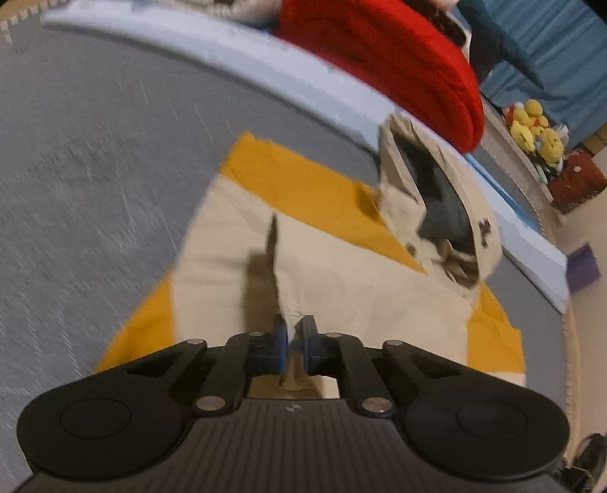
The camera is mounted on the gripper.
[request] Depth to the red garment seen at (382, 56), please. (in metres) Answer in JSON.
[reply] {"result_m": 0.464}
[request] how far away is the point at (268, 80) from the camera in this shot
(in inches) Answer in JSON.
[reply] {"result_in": 16.0}
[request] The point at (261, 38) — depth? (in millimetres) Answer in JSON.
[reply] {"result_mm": 428}
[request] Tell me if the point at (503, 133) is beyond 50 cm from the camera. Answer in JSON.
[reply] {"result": true}
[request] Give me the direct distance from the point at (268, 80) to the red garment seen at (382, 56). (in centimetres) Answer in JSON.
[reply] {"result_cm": 26.7}
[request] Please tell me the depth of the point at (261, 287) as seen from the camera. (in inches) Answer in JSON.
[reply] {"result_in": 9.3}
